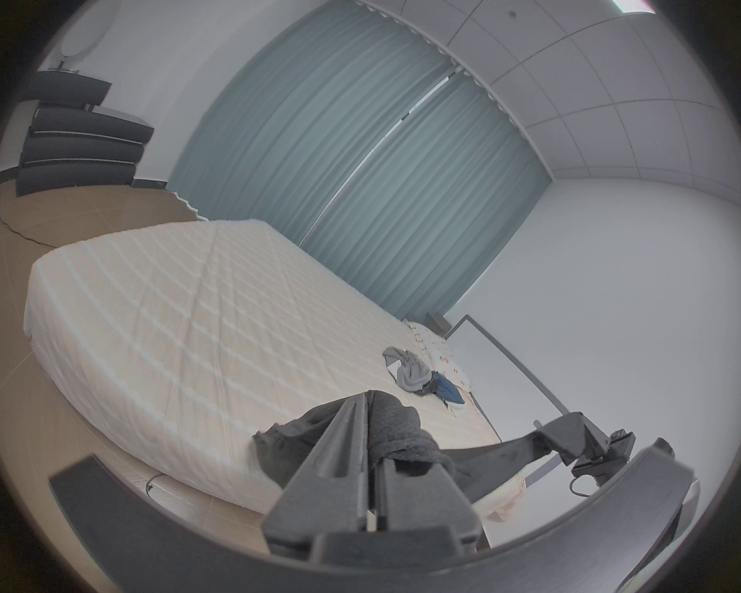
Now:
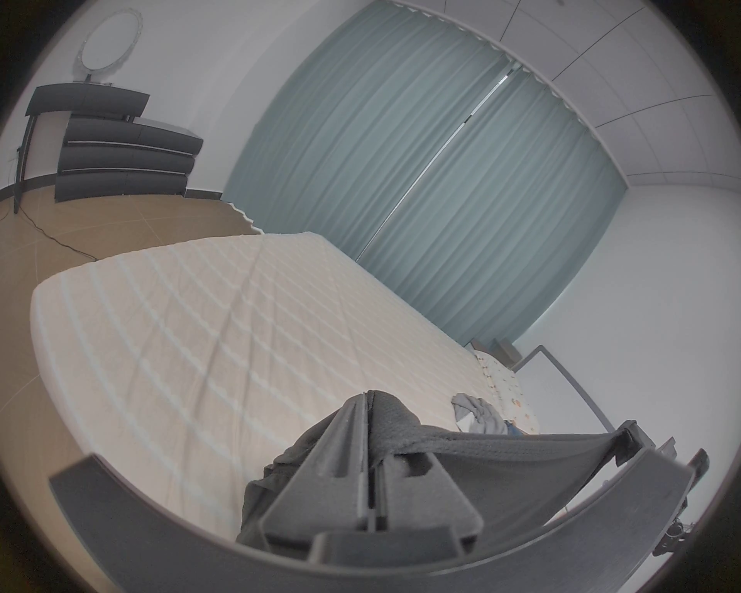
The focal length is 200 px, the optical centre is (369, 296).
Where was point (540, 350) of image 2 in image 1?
[466, 319]
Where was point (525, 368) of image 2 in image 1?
[454, 335]
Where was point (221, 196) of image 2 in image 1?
[166, 185]
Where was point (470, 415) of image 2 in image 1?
[398, 361]
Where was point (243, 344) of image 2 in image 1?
[213, 301]
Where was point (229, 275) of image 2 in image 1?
[194, 252]
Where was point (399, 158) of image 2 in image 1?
[338, 152]
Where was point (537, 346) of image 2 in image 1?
[464, 316]
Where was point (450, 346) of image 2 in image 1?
[385, 317]
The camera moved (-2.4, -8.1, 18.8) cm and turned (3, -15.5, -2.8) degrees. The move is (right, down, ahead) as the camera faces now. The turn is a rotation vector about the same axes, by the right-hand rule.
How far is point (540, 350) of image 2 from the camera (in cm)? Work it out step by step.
In image 1: (466, 319)
Lens distortion: too large to triangulate
Depth ≈ 132.9 cm
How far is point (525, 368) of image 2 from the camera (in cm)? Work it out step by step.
In image 1: (454, 335)
Lens distortion: too large to triangulate
Depth ≈ 135.4 cm
